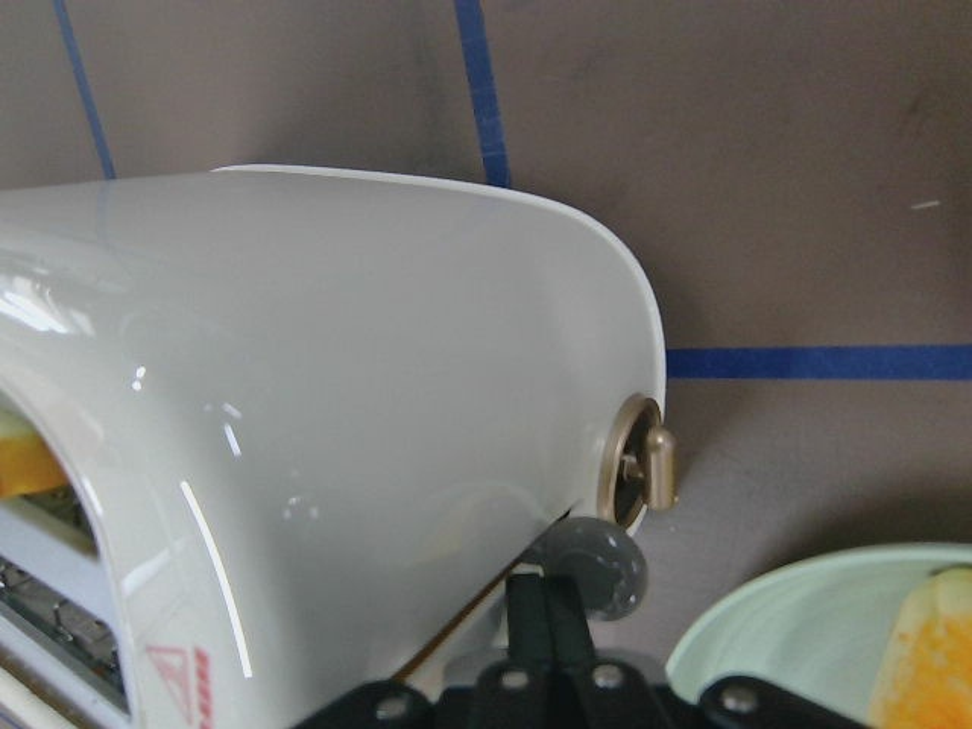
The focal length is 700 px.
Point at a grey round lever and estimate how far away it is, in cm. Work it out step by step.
Location: (594, 565)
Edge pixels: (546, 530), (643, 598)
Apparent size = √((643 - 546)² + (598 - 530)²) = 118 px
Physical size ≈ 2.6 cm
Depth = focal length · physical size / apparent size = 700 · 2.6 / 118 = 15.4 cm
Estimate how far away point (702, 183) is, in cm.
20.5
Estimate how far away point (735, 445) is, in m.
0.23
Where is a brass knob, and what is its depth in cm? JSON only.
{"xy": [646, 465], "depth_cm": 19.1}
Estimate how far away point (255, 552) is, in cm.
10.7
